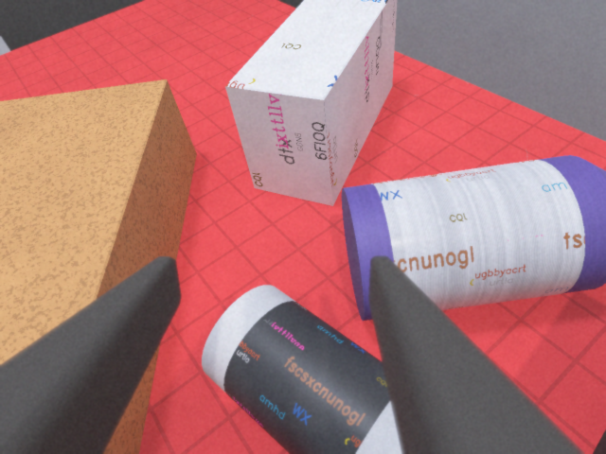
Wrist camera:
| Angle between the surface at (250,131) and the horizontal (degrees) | 90° |
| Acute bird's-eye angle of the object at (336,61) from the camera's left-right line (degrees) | 67° |
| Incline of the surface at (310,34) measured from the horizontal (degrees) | 0° |
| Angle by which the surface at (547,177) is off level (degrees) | 4° |
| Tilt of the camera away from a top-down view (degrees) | 41° |
